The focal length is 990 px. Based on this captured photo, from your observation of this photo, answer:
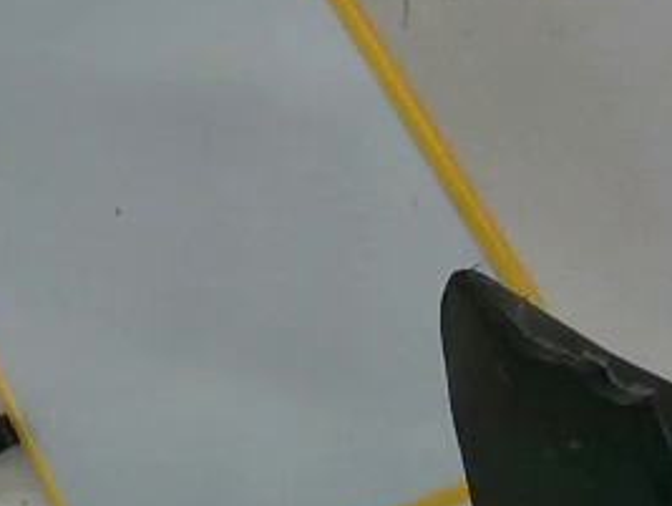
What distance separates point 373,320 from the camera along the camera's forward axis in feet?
0.912

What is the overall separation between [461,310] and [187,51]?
0.172m

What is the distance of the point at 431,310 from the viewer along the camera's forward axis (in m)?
0.268

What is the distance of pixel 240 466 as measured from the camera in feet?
1.032

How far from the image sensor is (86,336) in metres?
0.339

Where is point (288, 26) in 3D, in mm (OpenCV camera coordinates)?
(-14, -63, 272)

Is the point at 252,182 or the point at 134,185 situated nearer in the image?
the point at 252,182

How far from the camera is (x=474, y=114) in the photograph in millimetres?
420

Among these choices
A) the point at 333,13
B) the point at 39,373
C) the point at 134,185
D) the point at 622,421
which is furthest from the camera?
the point at 39,373

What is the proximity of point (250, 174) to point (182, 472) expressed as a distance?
106 millimetres

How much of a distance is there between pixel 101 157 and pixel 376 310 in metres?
0.108

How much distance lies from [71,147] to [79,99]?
0.055 ft

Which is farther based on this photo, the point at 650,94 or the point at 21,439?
the point at 650,94

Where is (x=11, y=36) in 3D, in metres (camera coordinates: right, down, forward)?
(-0.113, -0.075, 0.328)

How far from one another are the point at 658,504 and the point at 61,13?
0.904 feet

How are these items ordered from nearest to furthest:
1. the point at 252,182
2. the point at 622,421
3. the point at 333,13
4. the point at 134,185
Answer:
the point at 622,421 → the point at 333,13 → the point at 252,182 → the point at 134,185

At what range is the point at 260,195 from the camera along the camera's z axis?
28.9cm

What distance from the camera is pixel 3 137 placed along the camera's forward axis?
0.341m

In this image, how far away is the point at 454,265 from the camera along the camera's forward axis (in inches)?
10.31

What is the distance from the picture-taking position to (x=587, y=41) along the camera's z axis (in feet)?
1.400

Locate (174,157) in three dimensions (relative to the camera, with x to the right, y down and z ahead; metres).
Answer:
(-0.050, -0.030, 0.302)

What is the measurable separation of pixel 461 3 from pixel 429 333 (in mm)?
204

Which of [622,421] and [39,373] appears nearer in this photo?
[622,421]
